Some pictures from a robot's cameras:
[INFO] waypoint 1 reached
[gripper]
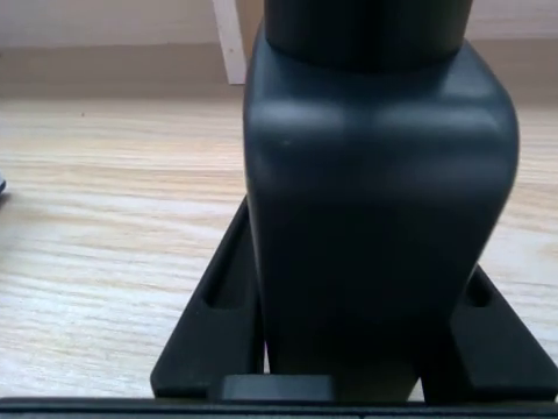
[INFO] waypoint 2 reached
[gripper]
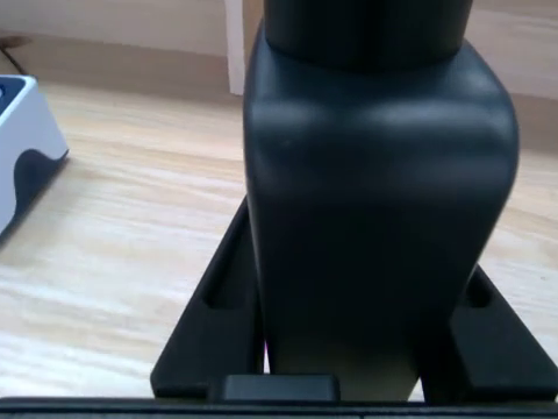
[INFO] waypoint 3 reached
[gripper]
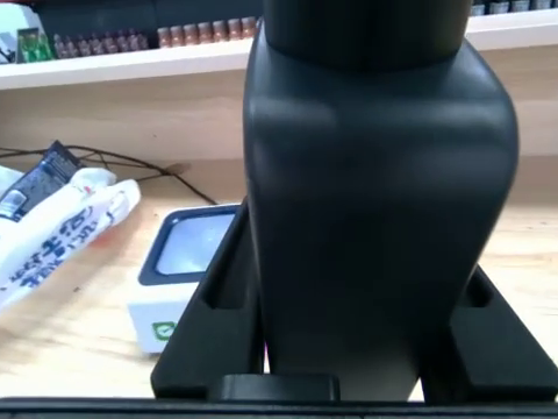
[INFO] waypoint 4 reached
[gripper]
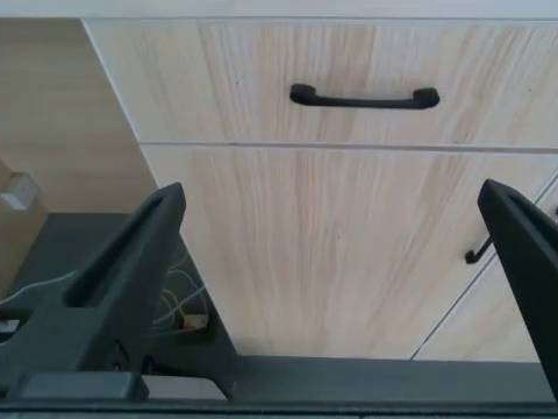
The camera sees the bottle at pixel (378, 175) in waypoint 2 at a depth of 49 mm.
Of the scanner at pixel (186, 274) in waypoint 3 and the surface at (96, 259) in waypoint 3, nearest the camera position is the scanner at pixel (186, 274) in waypoint 3.
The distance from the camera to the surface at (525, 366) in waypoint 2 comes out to 66 mm.
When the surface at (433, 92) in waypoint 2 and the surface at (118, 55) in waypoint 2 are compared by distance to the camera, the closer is the surface at (433, 92) in waypoint 2.
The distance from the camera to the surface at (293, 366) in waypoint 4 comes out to 1008 mm.
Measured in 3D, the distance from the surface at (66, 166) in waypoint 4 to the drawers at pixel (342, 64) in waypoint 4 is 1209 mm.
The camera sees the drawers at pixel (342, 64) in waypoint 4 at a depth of 311 mm.
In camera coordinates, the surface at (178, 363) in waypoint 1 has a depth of 69 mm.
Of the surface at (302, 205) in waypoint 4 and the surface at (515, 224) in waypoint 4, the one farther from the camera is the surface at (302, 205) in waypoint 4.
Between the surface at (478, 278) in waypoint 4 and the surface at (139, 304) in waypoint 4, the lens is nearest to the surface at (139, 304) in waypoint 4.
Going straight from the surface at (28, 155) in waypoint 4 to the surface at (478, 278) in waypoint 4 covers 1298 mm.
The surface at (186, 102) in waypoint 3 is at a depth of 610 mm.
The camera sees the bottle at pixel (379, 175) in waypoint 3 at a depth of 48 mm.
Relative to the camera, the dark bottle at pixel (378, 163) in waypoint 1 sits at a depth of 48 mm.
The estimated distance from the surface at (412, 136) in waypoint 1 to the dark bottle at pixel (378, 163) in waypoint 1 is 6 mm.
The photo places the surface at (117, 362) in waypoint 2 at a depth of 213 mm.
